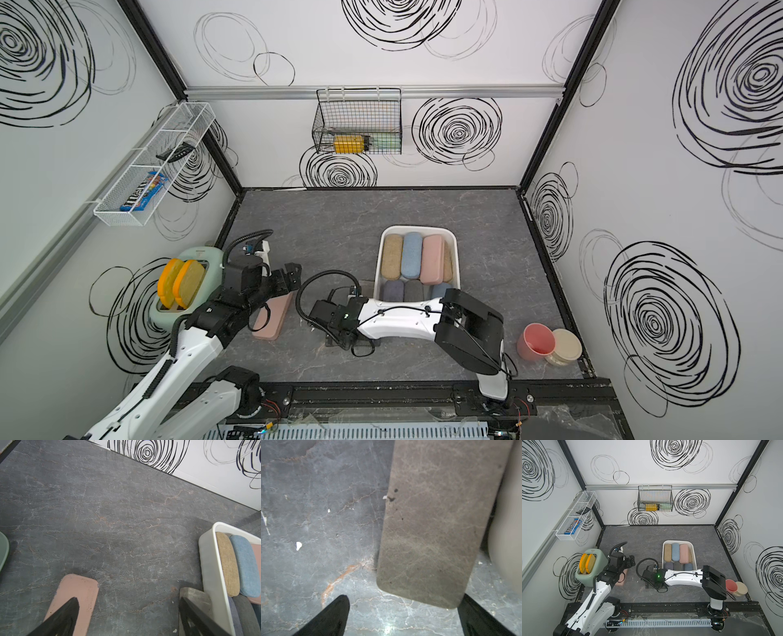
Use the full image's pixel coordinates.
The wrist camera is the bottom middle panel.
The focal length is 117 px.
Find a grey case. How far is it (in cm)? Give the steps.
Location: (438, 519)
Endpoints: (385, 504), (487, 519)
Size in the image = sqrt((487 - 385)^2 + (519 - 504)^2) = 103 px
Physical size: about 6.4 cm
Depth = focal length * physical size / size in the image = 117 * 6.4 / 103 = 7.3 cm
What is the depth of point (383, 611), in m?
0.134
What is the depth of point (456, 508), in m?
0.072
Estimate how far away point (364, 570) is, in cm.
12.7
